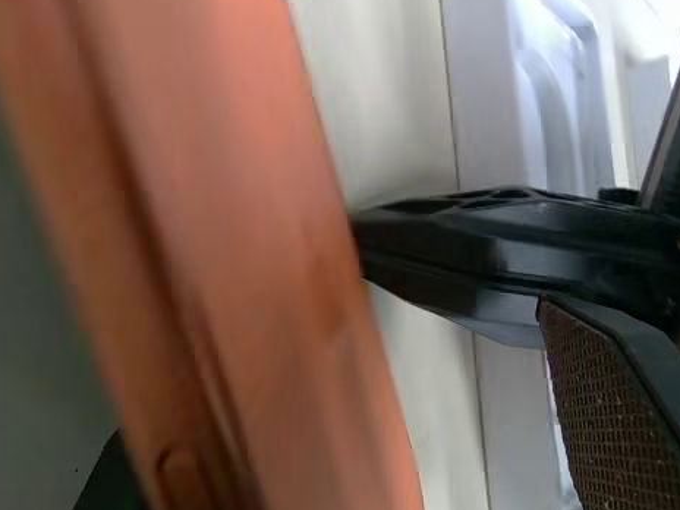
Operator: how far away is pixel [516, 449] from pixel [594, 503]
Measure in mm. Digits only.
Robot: 93
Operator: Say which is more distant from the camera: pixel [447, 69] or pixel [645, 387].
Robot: pixel [447, 69]
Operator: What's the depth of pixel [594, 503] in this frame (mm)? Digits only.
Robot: 77
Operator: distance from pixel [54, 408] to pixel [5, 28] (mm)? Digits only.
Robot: 45
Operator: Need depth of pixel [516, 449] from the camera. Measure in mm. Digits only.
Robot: 165
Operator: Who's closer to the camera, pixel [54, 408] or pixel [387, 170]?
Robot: pixel [54, 408]
